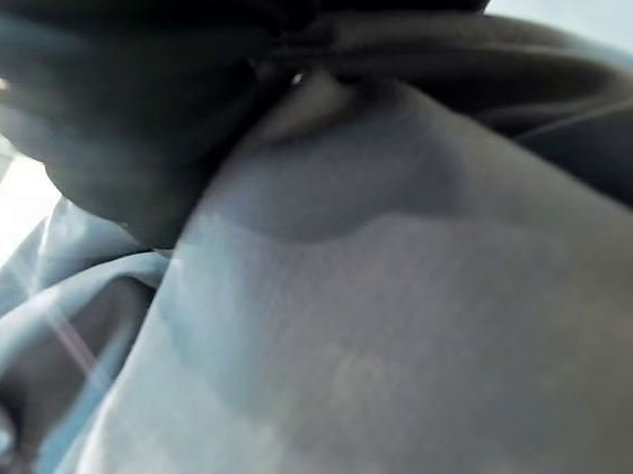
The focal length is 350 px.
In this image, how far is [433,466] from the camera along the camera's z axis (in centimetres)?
5.2

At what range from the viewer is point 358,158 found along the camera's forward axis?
0.230 ft

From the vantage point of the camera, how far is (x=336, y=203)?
6.7cm

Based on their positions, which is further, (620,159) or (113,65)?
(620,159)

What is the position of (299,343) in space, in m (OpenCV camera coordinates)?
(-0.003, 0.019, 0.061)

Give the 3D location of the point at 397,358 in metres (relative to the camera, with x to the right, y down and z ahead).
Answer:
(0.014, 0.020, 0.058)

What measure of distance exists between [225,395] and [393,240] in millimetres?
41

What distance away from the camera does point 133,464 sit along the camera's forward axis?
62mm

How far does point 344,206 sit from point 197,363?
0.04m

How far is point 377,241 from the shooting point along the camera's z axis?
0.214ft

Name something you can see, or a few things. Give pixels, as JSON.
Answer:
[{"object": "cloth", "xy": [396, 331]}]

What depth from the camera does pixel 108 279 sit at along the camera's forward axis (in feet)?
0.27

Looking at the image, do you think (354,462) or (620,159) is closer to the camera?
(354,462)

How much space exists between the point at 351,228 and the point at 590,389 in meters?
0.05

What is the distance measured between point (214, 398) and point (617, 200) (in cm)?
9.1

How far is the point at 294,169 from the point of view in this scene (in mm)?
69

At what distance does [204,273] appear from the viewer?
7.0 cm
